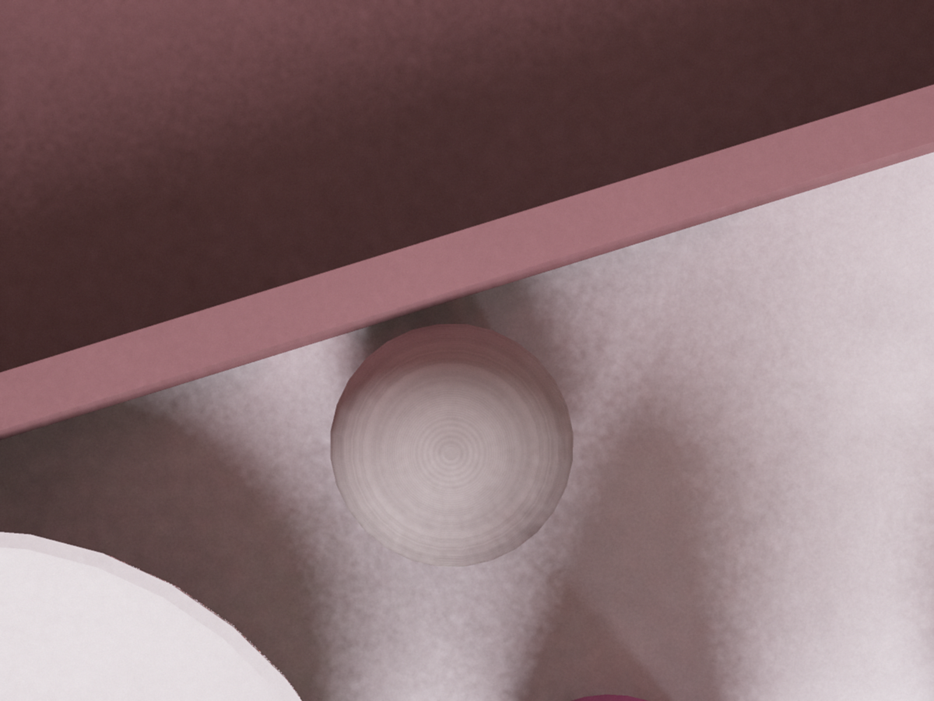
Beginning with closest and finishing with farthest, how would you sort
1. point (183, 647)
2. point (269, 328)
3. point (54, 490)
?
point (269, 328)
point (183, 647)
point (54, 490)

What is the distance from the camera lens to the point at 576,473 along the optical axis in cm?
36.2

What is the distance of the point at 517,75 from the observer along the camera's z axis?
35.9 centimetres

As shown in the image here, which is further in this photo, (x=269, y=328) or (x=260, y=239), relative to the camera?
(x=260, y=239)

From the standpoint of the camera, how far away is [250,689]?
0.334 meters

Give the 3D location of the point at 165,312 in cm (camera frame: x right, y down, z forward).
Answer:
(-7.1, -0.9, 35.9)

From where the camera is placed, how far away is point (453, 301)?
1.188ft

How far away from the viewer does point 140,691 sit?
0.355 metres

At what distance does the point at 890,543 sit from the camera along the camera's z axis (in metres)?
0.363

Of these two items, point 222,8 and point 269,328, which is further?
point 222,8

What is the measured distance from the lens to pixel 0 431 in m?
0.294

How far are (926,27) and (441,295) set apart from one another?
14.3 centimetres

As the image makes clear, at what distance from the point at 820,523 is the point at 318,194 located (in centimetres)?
14.2

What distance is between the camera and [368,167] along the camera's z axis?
35.9 cm

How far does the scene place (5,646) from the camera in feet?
1.156

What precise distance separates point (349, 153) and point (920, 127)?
134 millimetres

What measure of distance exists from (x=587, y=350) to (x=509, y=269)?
0.260 feet

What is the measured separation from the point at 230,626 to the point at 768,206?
0.520ft

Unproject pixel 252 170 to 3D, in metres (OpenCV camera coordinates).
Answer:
(-0.050, -0.042, 0.359)

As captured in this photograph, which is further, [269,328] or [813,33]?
[813,33]

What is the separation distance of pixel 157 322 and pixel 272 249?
3.2 centimetres

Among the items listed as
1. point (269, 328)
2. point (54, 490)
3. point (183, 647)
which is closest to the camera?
point (269, 328)

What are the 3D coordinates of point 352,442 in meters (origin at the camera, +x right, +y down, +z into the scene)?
(-0.024, 0.019, 0.319)
